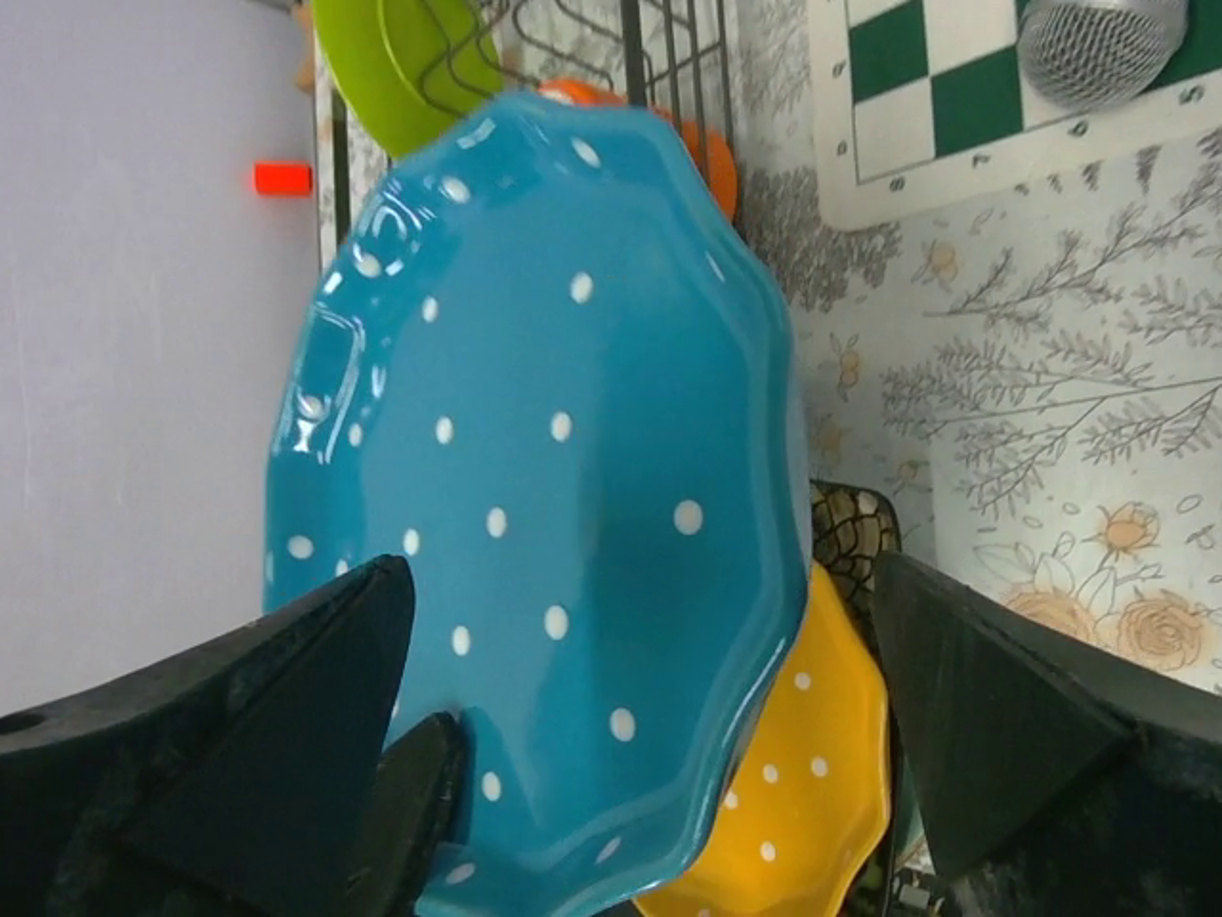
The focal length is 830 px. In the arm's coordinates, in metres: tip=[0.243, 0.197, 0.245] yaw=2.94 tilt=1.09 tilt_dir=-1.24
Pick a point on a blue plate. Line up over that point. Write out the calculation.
Blue plate: pixel (539, 434)
Where the gripper would land: (698, 562)
Gap right in the image ≈ -0.052 m
Gap up in the image ≈ 0.026 m
Image right, in the arm's axes = (cos(yaw), sin(yaw)) = (cos(2.94), sin(2.94)) = (-0.980, 0.200)
Image up, in the arm's axes = (-sin(yaw), cos(yaw)) = (-0.200, -0.980)
Move = gap right × image right + gap up × image up = -0.052 × (-0.980, 0.200) + 0.026 × (-0.200, -0.980) = (0.046, -0.036) m
Goal = tip + move = (0.243, 0.197) + (0.046, -0.036) = (0.289, 0.161) m
Length of the move = √(0.046² + (-0.036)²) = 0.058 m
Lined up before the move (within 0.02 m)? 0.058 ≥ 0.02, so no
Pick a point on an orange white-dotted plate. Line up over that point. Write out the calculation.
Orange white-dotted plate: pixel (802, 812)
Where the gripper would land: (698, 562)
Gap right in the image ≈ -0.097 m (measured in the arm's xy plane; from this camera angle, the point appears right of the landing spot)
Gap up in the image ≈ -0.131 m
Image right, in the arm's axes = (cos(yaw), sin(yaw)) = (cos(2.94), sin(2.94)) = (-0.980, 0.200)
Image up, in the arm's axes = (-sin(yaw), cos(yaw)) = (-0.200, -0.980)
Move = gap right × image right + gap up × image up = -0.097 × (-0.980, 0.200) + (-0.131) × (-0.200, -0.980) = (0.121, 0.109) m
Goal = tip + move = (0.243, 0.197) + (0.121, 0.109) = (0.364, 0.306) m
Length of the move = √(0.121² + 0.109²) = 0.163 m
Lined up before the move (within 0.02 m)? 0.163 ≥ 0.02, so no
